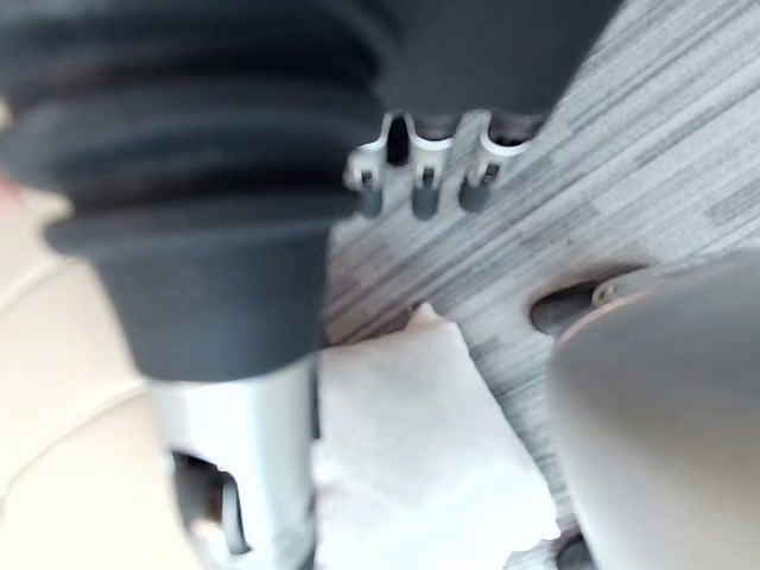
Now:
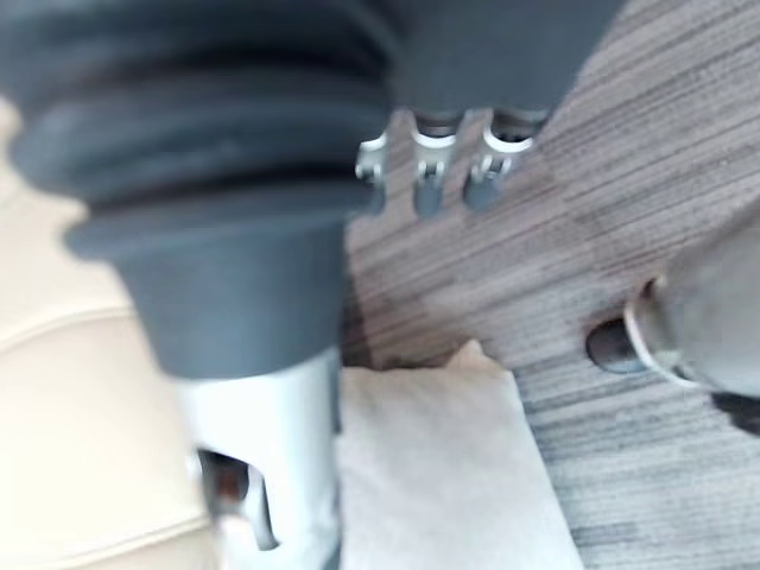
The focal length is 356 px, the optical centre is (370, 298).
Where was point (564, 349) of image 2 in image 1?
[429, 233]
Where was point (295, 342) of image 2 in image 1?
on the gripper
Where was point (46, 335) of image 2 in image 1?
[34, 279]
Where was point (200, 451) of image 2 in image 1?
on the gripper
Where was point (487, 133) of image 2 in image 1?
on the gripper
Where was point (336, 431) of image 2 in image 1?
on the gripper
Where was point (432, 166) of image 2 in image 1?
on the gripper
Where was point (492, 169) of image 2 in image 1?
on the gripper
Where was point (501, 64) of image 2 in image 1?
on the gripper
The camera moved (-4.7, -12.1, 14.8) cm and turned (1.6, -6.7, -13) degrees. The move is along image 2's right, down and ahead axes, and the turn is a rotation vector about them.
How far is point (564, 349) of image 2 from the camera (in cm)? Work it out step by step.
Same point in image 1: (429, 233)
Lens distortion: small
With the camera's turn undone = (429, 233) rotated by (-1.6, 6.7, 13) degrees = (485, 261)
Parallax in y = 261 − 349 = -88 px
Pixels from centre = 261 − 298 = -37 px
Depth = (focal length × move down − pixels from centre × move ahead) / parallax = (356 × (-12.1) − (-37) × 14.8) / (-88) = (-4307.6 − (-547.6)) / (-88) = -3760 / (-88) = 42.7 cm
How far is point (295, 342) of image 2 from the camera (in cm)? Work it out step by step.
Same point in image 1: it moves with the camera, so can't triangulate
Depth ≈ 6.2 cm
